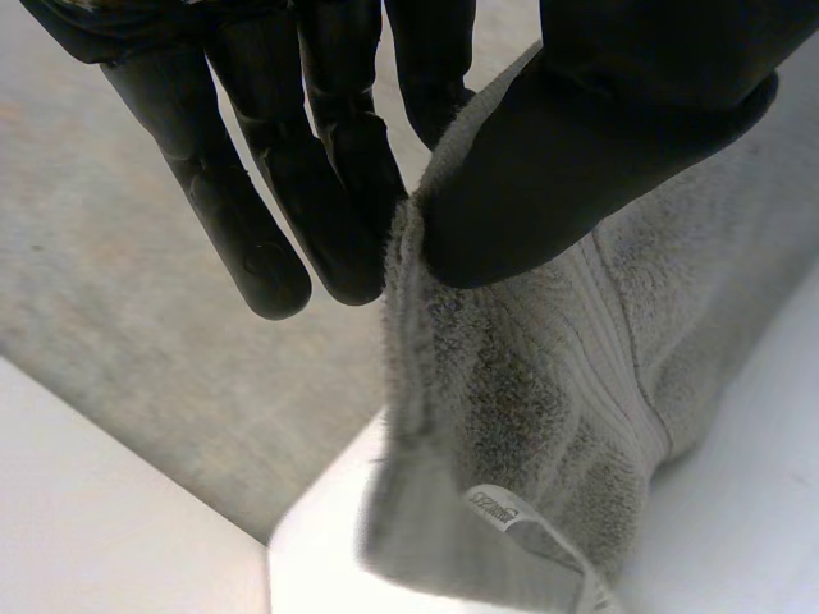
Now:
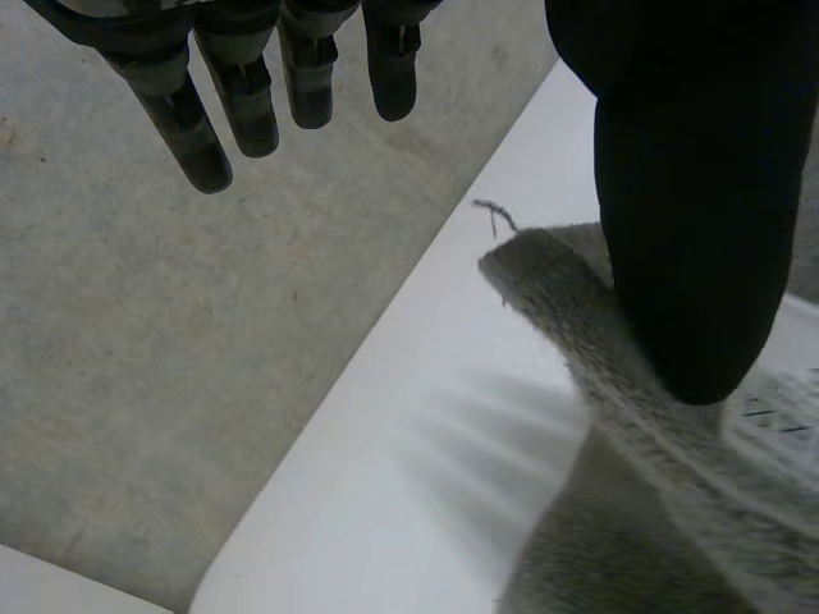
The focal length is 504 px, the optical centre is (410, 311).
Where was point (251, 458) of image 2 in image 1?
[329, 436]
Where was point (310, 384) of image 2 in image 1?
[382, 385]
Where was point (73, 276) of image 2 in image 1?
[225, 281]
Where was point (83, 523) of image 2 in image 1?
[204, 463]
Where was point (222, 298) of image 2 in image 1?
[326, 310]
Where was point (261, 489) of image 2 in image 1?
[333, 461]
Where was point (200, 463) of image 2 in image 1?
[291, 433]
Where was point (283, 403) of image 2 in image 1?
[359, 397]
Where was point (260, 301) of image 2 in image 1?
[354, 316]
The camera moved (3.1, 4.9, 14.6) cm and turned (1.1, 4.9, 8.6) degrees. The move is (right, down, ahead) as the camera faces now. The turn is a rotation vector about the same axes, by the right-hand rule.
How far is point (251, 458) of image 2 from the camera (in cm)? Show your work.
Same point in image 1: (329, 436)
Lens distortion: small
With the camera's turn undone = (329, 436) rotated by (-1.1, -4.9, -8.6) degrees = (305, 463)
Disparity in x = 305 - 251 = 54 px
Pixels from centre = 305 - 410 = -105 px
Depth = (focal length * move right - pixels from centre * move ahead) / disparity = (504 * 3.1 - (-105) * 14.6) / 54 = (1562.4 - (-1533)) / 54 = 3095.4 / 54 = 57.3 cm
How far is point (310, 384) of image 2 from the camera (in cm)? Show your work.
Same point in image 1: (382, 385)
Lens distortion: small
With the camera's turn undone = (382, 385) rotated by (-1.1, -4.9, -8.6) degrees = (351, 402)
Disparity in x = 351 - 310 = 41 px
Pixels from centre = 351 - 410 = -59 px
Depth = (focal length * move right - pixels from centre * move ahead) / disparity = (504 * 3.1 - (-59) * 14.6) / 41 = (1562.4 - (-861.4)) / 41 = 2423.8 / 41 = 59.1 cm
